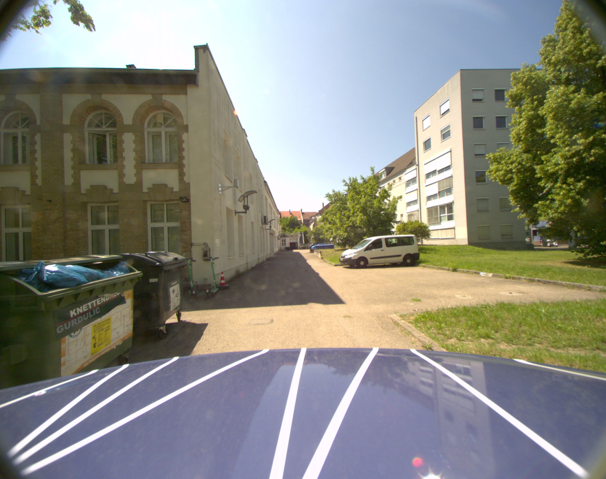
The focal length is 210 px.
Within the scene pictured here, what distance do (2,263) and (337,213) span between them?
21.6 m

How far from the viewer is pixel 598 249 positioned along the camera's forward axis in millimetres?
9984

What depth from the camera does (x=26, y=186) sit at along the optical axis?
7.47 m

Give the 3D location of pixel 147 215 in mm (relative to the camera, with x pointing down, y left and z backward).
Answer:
(-973, 5830, -7907)

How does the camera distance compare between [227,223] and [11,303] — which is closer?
[11,303]

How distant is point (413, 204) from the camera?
106 feet

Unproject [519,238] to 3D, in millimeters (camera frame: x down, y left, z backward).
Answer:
(-323, -24115, -23801)

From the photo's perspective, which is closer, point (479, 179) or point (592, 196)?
point (592, 196)

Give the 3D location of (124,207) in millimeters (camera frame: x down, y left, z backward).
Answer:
(-1240, 6394, -7591)

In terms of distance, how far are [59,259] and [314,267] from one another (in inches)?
469

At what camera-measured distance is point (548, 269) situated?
952 centimetres

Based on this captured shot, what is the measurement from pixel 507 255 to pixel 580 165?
36.6 ft

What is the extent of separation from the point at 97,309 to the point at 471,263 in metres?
16.0

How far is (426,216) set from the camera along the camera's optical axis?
29615mm

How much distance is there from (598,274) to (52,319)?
14.4 meters

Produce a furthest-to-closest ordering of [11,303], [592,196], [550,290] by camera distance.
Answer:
[592,196] > [550,290] > [11,303]

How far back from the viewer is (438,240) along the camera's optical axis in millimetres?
27742

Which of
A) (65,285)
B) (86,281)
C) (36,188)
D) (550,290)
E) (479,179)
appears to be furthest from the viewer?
(479,179)

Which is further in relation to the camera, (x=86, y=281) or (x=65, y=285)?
(x=86, y=281)

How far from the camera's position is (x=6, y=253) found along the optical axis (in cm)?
765

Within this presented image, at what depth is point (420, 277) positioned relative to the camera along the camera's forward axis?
9.24 metres

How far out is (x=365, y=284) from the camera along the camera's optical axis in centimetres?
806

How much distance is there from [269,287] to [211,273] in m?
2.28
